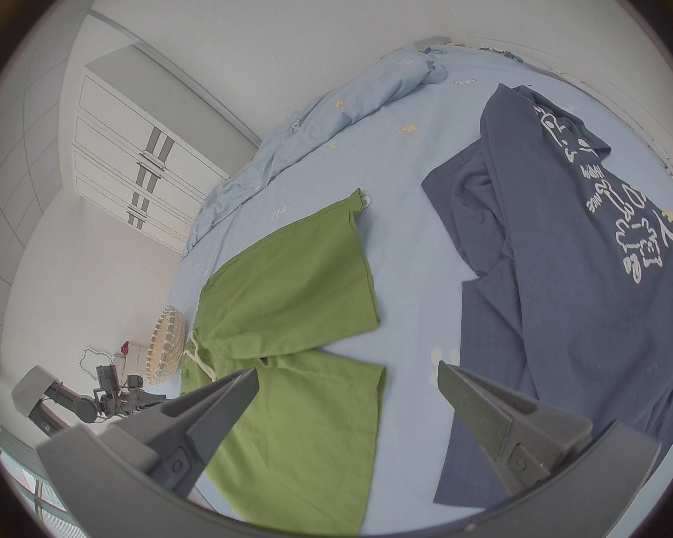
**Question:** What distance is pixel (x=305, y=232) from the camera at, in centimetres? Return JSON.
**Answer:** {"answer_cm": 32.9}

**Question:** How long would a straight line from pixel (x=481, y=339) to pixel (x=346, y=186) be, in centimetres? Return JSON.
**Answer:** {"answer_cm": 30.6}

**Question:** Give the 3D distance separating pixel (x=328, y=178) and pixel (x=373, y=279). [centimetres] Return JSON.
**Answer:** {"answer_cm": 26.4}

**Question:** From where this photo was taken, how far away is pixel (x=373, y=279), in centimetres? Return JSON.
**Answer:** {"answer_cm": 21.7}

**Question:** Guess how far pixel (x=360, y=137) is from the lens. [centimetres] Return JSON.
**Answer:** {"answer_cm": 39.8}

